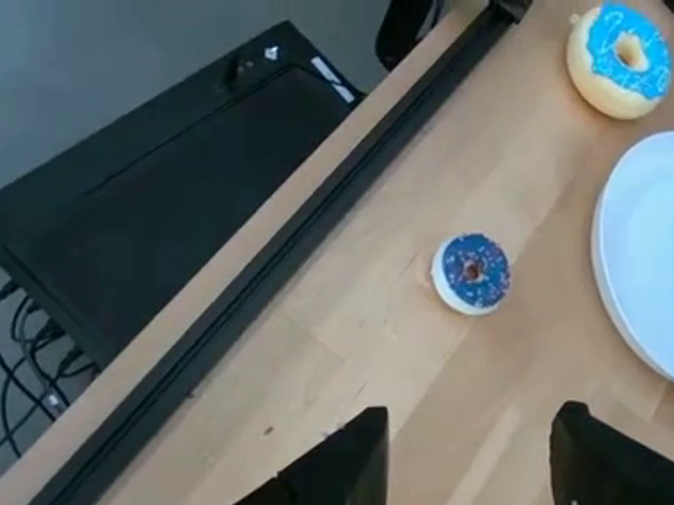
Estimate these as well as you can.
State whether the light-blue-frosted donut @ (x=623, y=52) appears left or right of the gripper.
Right, no doubt.

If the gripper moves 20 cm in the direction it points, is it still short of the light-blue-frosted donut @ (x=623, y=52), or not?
yes

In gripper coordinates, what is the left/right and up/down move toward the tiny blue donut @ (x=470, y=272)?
The in-plane displacement from the gripper axis to the tiny blue donut @ (x=470, y=272) amounts to 2.0 cm right and 3.2 cm down.

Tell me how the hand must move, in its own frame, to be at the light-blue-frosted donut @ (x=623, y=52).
Go 13.8 cm right, 10.1 cm up and 36.4 cm forward.

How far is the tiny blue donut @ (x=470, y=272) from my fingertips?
It measures 24.2 cm.

